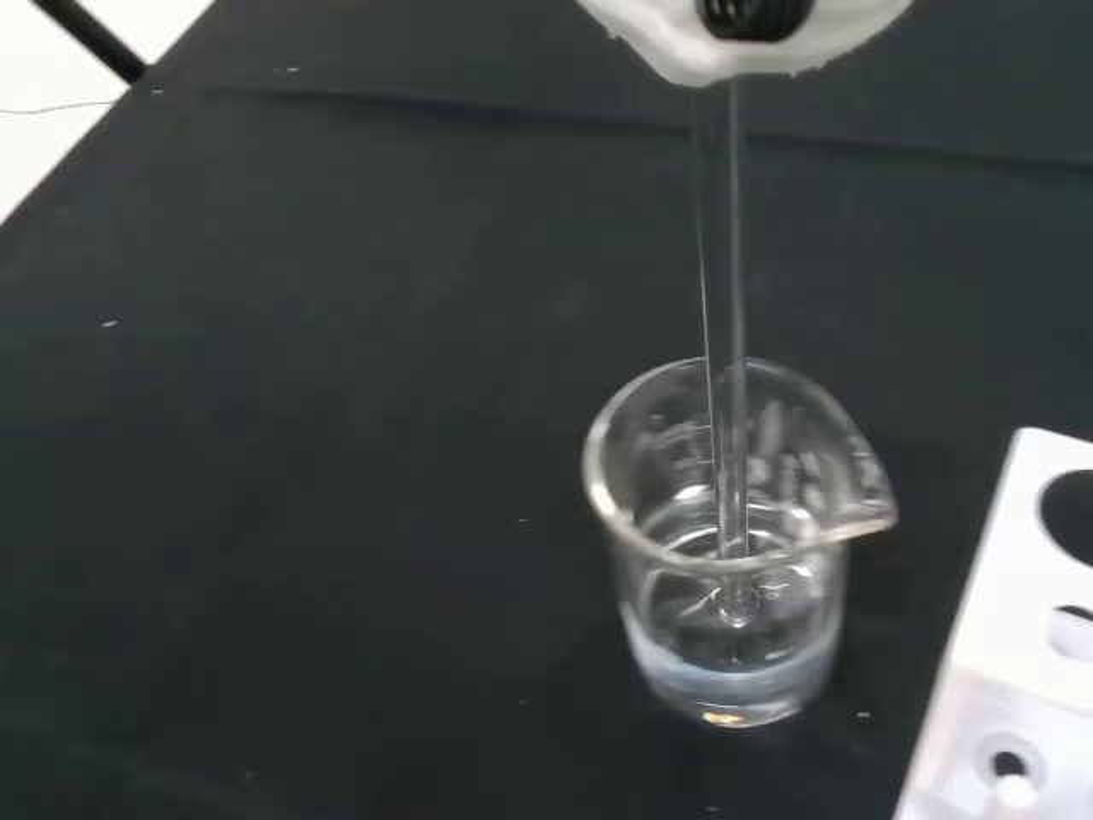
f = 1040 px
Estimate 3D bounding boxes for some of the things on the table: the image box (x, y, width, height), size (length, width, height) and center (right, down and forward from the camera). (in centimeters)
- clear glass beaker: [582, 359, 315, 369], [6.9, 6.7, 10.0], [5.2, 4.2, 30.3] cm

